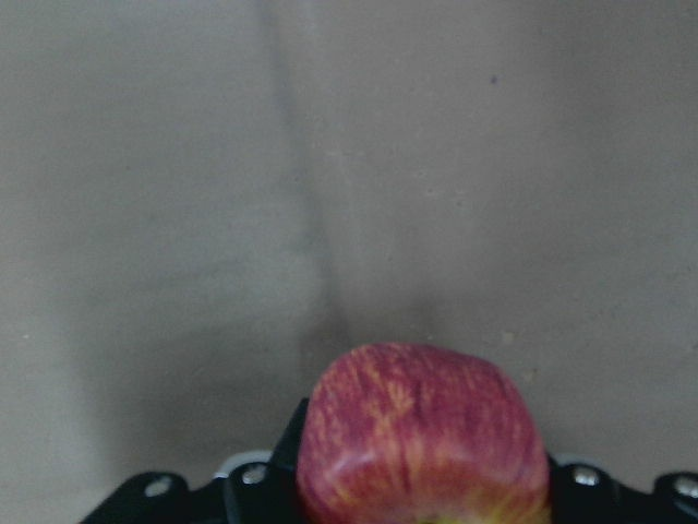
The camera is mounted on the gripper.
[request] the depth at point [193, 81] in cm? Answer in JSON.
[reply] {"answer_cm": 16}
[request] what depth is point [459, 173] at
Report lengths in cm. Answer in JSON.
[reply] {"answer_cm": 16}
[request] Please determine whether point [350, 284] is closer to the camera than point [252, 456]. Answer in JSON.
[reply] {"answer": false}
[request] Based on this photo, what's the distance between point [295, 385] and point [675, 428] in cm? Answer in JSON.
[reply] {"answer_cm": 12}
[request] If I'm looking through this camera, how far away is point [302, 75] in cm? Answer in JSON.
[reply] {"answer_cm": 15}
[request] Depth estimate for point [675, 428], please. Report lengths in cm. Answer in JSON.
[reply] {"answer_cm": 16}
